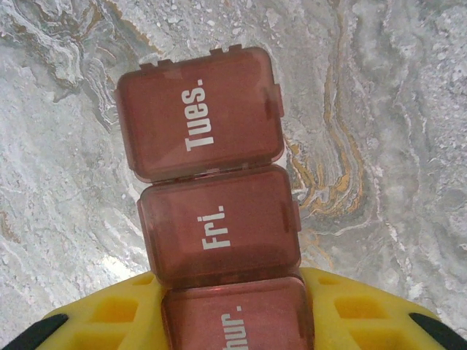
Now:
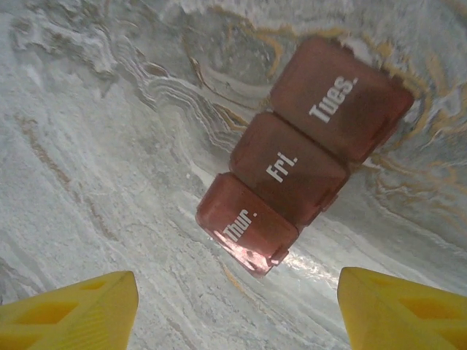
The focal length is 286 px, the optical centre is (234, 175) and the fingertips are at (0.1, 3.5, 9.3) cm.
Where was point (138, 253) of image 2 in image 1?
[41, 259]
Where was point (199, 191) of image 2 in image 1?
[130, 212]
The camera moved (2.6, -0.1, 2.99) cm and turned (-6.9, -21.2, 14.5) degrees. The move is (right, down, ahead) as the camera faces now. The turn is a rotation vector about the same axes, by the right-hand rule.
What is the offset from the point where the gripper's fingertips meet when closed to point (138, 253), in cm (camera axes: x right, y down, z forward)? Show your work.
In image 1: (41, 259)
Lens distortion: small
Without the rotation = (41, 259) rotated by (6.9, 21.2, -14.5) degrees = (189, 240)
Parallax in x = 189 - 138 = 51 px
Pixels from centre = 189 - 234 = -45 px
Depth = (focal length × move right - pixels from centre × move ahead) / parallax = (286 × 2.6 - (-45) × 2.99) / 51 = (743.6 - (-134.55)) / 51 = 878.15 / 51 = 17.2 cm
Right of the camera = (x - centre x) × depth / focal length = (138 - 234) × 17.2 / 286 = -5.8 cm
Down from the camera = (y - centre y) × depth / focal length = (253 - 175) × 17.2 / 286 = 4.7 cm
Offset = (right, down, depth) - fingertips = (-5.8, 4.7, 17.2) - (0.1, 3.5, 9.3) = (-5.9, 1.2, 7.9) cm
Between the fingers? no
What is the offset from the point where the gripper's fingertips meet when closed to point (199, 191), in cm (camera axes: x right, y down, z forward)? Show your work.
In image 1: (130, 212)
Lens distortion: small
Without the rotation = (130, 212) rotated by (6.9, 21.2, -14.5) degrees = (247, 187)
Parallax in x = 247 - 199 = 48 px
Pixels from centre = 247 - 234 = 13 px
Depth = (focal length × move right - pixels from centre × move ahead) / parallax = (286 × 2.6 - 13 × 2.99) / 48 = (743.6 - 38.87) / 48 = 704.73 / 48 = 14.7 cm
Right of the camera = (x - centre x) × depth / focal length = (199 - 234) × 14.7 / 286 = -1.8 cm
Down from the camera = (y - centre y) × depth / focal length = (191 - 175) × 14.7 / 286 = 0.8 cm
Offset = (right, down, depth) - fingertips = (-1.8, 0.8, 14.7) - (0.1, 3.5, 9.3) = (-1.9, -2.7, 5.4) cm
Between the fingers? no
